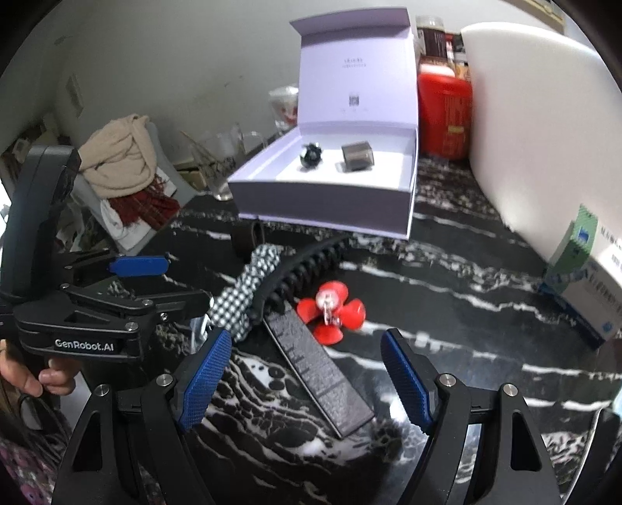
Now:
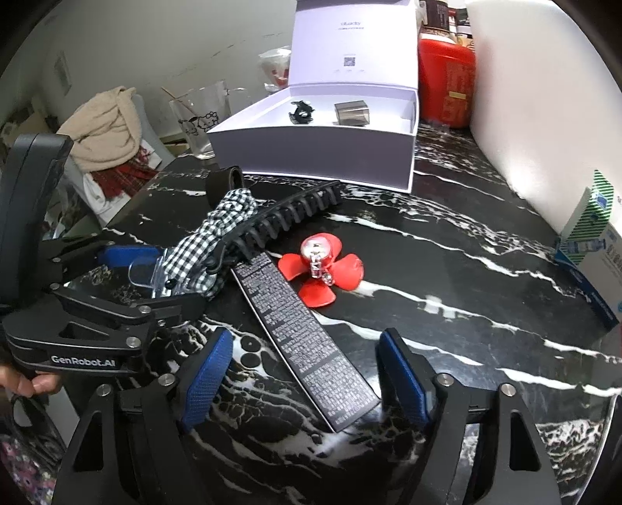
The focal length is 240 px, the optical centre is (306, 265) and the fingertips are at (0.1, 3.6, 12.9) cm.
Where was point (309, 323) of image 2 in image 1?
[323, 357]
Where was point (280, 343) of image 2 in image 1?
[301, 372]
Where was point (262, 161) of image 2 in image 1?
[278, 210]
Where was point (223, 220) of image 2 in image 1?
[256, 276]
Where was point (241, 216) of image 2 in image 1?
[270, 270]
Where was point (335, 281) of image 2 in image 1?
[342, 322]
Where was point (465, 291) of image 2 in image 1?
[452, 327]
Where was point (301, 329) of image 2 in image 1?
[316, 362]
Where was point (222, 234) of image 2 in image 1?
[257, 288]
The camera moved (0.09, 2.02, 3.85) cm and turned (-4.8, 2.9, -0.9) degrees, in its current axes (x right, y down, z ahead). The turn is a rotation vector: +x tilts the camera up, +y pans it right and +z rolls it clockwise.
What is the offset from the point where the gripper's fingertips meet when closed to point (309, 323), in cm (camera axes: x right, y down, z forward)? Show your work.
Same point in image 1: (323, 357)
Lens distortion: too large to triangulate
Depth by eye ~ 11.9 cm
Right of the camera = (x - centre x) * depth / focal length = (309 - 306) * 11.9 / 240 = 0.1 cm
Down from the camera = (y - centre y) * depth / focal length = (323 - 265) * 11.9 / 240 = 2.9 cm
From the fingertips = (right, down, depth) - fingertips = (0.1, 2.9, 11.9) - (0.1, 3.6, 12.9) = (0.0, -0.7, -1.0) cm
Between the fingers? yes
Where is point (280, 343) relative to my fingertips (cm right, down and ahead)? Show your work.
Same point in image 1: (301, 372)
Lens distortion: small
With the camera's turn undone = (301, 372) rotated by (4.8, -2.9, 0.9) degrees = (288, 349)
Shift in x = 288 - 280 = 8 px, too small to triangulate
Depth by eye ~ 11.4 cm
Right of the camera ~ -1.3 cm
Down from the camera ~ 3.9 cm
From the fingertips = (right, down, depth) - fingertips = (-1.3, 3.9, 11.4) - (0.1, 3.6, 12.9) = (-1.4, 0.3, -1.5) cm
Between the fingers? yes
